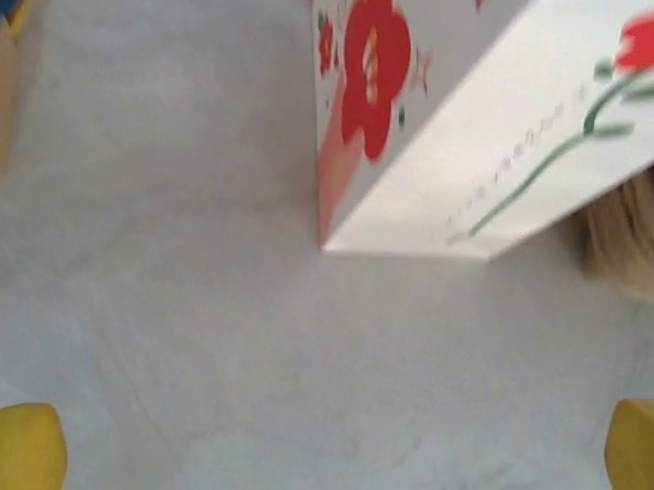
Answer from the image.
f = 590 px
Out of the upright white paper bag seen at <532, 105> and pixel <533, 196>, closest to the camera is the upright white paper bag seen at <532, 105>.
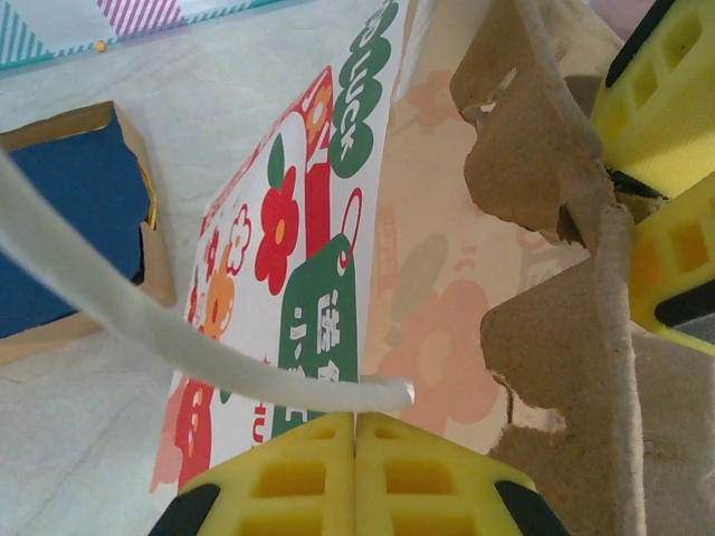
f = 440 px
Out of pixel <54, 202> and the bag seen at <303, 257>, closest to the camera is the bag seen at <303, 257>.
